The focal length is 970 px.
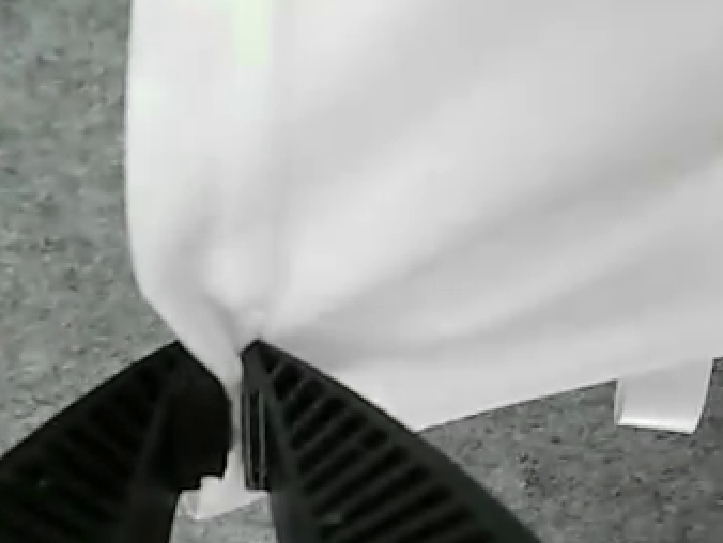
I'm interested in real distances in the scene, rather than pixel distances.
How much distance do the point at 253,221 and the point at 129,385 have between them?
0.029 metres

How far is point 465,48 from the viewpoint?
11.9 cm

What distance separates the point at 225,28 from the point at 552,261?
5.8cm

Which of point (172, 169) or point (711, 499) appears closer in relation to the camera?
point (172, 169)

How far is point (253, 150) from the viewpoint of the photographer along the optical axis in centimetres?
12.4

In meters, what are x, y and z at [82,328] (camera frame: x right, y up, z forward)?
(-0.044, -0.009, 0.152)

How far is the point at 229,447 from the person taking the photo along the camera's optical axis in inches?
4.90

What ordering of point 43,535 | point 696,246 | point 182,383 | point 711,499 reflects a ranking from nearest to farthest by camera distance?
1. point 43,535
2. point 182,383
3. point 696,246
4. point 711,499

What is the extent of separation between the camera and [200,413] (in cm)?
11.7

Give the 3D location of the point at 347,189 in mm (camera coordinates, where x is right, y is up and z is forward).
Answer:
(-2, 11, 129)

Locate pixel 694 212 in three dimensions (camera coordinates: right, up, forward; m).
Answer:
(0.046, 0.008, 0.141)

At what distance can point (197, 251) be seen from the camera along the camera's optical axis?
0.427 feet

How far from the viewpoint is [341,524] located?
0.095m

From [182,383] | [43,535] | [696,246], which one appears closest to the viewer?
[43,535]

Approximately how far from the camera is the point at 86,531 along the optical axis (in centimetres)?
9.2

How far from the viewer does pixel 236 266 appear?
0.434 ft

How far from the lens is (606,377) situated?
15.9cm

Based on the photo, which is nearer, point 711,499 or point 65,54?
point 65,54

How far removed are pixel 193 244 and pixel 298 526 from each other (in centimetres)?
4.6

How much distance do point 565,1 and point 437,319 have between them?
0.163ft

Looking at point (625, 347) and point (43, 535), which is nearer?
point (43, 535)

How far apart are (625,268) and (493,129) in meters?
0.033

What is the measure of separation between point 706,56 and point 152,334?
3.54 inches
